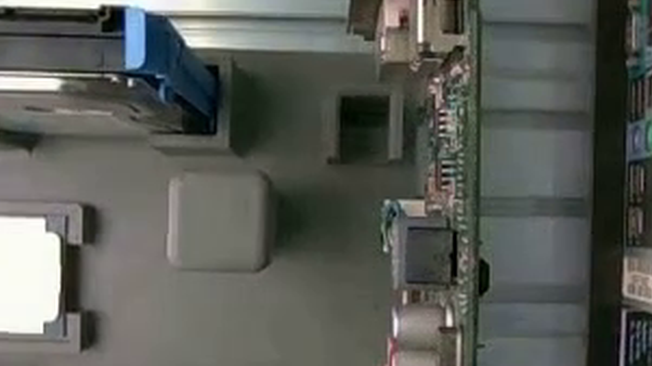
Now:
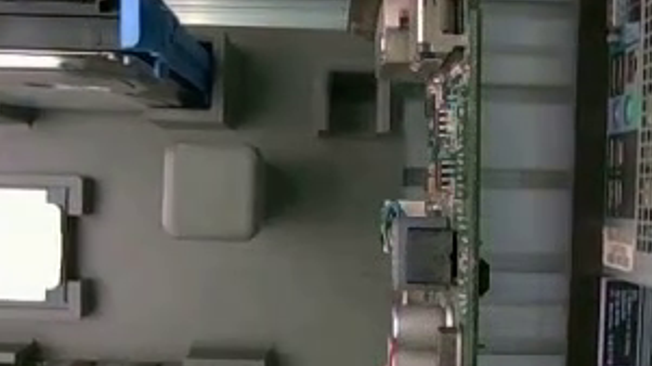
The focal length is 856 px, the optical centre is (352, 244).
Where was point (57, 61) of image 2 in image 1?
[57, 83]
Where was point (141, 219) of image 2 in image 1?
[144, 249]
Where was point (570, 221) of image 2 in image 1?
[588, 252]
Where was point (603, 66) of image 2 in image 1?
[621, 91]
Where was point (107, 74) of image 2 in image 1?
[109, 97]
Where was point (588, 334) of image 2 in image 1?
out of view
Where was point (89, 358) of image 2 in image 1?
out of view
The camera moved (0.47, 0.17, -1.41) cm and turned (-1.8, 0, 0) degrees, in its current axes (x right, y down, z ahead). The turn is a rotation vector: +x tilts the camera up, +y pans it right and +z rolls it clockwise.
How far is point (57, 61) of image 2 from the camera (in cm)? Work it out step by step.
In image 1: (57, 83)
Lens distortion: small
Corrected for the turn = (57, 83) rotated by (1.8, 0, 0) degrees = (55, 55)
Parallax in y = 55 - 61 = -6 px, too small to triangulate
Depth ≈ 24.7 cm
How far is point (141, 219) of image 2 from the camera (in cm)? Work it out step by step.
In image 1: (144, 249)
Lens distortion: small
Corrected for the turn = (144, 249) rotated by (1.8, 0, 0) degrees = (144, 222)
Parallax in x = 144 - 141 = 3 px, too small to triangulate
Depth ≈ 39.4 cm
